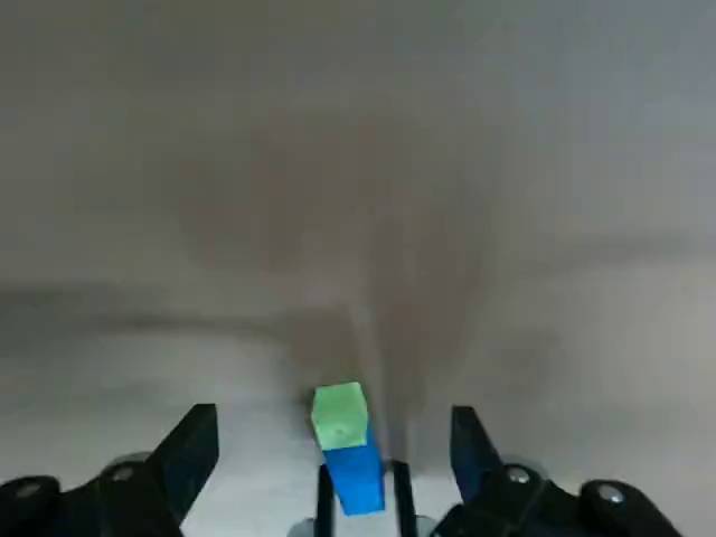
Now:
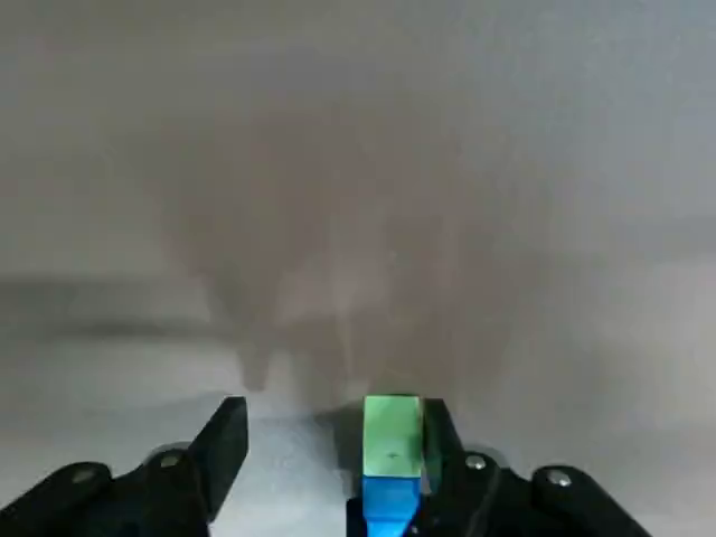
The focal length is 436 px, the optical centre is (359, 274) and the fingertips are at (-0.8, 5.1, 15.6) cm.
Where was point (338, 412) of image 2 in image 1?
[308, 393]
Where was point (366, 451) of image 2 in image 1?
[319, 431]
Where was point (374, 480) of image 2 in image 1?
[330, 453]
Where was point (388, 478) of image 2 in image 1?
[340, 449]
